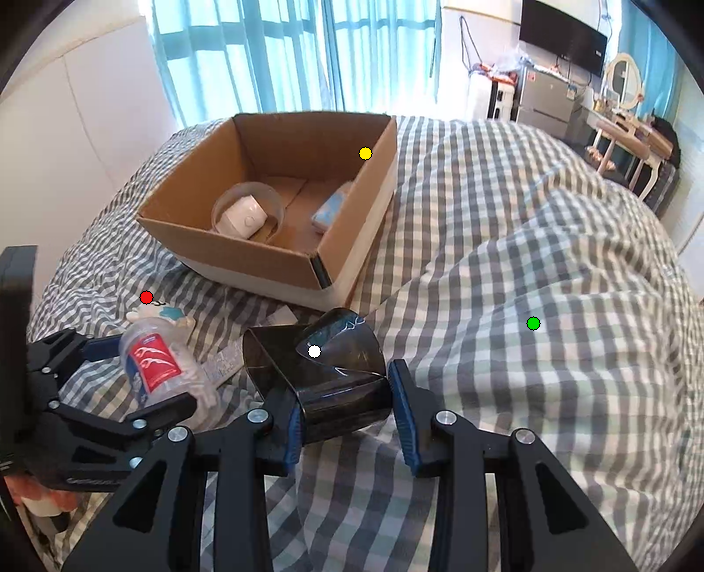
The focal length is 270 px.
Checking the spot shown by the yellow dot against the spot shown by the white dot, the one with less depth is the spot shown by the white dot.
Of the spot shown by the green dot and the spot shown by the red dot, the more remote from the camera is the spot shown by the red dot.
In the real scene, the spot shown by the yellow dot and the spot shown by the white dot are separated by 248 mm, point to point.
